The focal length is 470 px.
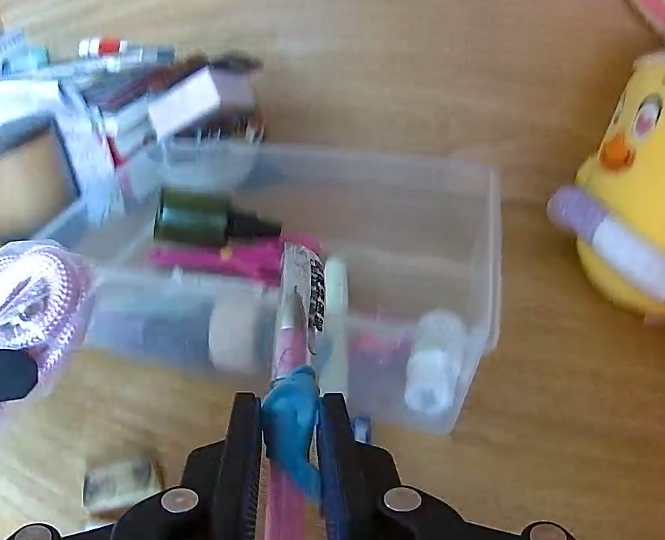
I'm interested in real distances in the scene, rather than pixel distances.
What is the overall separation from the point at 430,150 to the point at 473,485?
0.293 metres

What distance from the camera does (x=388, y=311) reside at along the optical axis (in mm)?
299

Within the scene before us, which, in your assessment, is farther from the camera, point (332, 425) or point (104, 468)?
point (104, 468)

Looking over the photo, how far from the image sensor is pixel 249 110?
42.2 cm

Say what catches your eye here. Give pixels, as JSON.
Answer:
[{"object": "pink pen", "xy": [285, 521]}, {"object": "bin", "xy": [477, 214]}]

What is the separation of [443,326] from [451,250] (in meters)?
0.104

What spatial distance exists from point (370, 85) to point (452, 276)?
184mm

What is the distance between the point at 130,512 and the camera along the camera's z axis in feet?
0.225

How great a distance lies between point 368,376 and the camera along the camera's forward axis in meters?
0.210

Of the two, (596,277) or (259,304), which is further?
(596,277)

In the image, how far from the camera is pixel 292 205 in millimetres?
354

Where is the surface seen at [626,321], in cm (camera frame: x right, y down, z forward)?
(20.5, 3.3, 28.2)

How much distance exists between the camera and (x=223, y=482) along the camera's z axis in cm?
8.2

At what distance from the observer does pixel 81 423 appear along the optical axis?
0.232 meters

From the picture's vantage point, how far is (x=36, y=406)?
23.8 cm

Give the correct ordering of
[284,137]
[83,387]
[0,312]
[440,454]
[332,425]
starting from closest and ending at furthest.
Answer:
[332,425]
[0,312]
[440,454]
[83,387]
[284,137]

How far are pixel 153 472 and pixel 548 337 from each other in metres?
0.242

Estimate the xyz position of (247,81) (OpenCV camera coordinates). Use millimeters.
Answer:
(-77, -179, 418)
